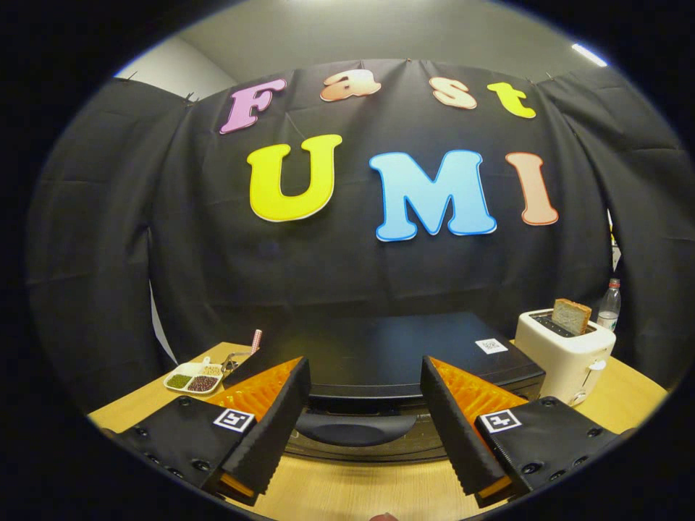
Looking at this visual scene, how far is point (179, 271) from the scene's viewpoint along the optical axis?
0.68 meters

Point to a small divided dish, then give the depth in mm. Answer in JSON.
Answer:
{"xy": [195, 378], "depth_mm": 391}

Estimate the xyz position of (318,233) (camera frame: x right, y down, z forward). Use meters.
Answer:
(-0.080, -0.084, 0.622)

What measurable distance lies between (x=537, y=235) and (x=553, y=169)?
1.019ft

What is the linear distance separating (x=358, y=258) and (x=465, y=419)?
55.3 cm

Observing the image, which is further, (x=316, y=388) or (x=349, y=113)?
(x=349, y=113)

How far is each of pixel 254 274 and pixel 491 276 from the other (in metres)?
0.68

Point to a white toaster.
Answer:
(567, 350)

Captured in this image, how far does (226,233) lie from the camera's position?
65.8 centimetres

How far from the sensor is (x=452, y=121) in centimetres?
56.5

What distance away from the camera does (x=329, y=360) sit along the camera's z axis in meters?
0.24

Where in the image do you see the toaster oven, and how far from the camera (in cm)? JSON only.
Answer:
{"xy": [402, 354], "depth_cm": 23.6}

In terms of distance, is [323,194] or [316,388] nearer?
[316,388]

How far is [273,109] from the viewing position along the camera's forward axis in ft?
2.14

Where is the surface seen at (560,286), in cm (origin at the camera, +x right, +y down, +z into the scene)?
(69.5, 9.5, 51.8)

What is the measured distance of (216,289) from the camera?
0.67 meters

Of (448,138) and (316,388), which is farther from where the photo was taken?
(448,138)

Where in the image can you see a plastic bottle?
[609, 304]

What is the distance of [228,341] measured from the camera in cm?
66.8

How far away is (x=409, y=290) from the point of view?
0.59 metres

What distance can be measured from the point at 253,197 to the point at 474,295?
0.72 metres
